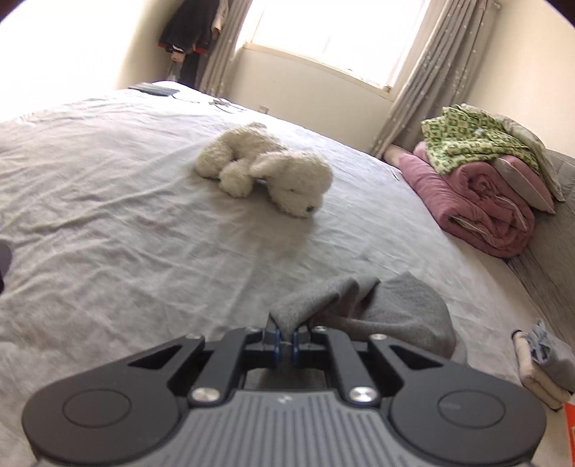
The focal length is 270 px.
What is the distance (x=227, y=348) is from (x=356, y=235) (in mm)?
480

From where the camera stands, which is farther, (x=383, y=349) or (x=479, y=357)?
(x=479, y=357)

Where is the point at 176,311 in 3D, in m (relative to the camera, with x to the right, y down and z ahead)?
(-0.109, 0.060, 0.252)

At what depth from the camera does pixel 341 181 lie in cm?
78.5

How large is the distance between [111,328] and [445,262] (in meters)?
0.699

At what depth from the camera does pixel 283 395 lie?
0.197ft

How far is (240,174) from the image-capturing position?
18.42 inches

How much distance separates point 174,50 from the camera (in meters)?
1.645

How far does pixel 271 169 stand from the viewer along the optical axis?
0.450 m

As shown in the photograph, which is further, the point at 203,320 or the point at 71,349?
the point at 203,320

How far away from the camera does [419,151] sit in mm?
1154

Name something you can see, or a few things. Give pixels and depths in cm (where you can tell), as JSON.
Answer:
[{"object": "grey sweatshirt", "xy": [388, 309]}, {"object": "green patterned cloth", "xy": [466, 143], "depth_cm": 80.5}, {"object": "white plush dog", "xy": [266, 172], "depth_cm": 45.2}]

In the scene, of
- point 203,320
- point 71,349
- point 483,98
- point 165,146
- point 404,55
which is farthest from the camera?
point 404,55

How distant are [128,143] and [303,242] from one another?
478 millimetres

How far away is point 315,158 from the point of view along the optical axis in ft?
1.551

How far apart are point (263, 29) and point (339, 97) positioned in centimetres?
100.2

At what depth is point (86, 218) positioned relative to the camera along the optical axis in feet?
0.959

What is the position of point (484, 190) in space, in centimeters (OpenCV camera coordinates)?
(74.6, -23.2, 77.8)
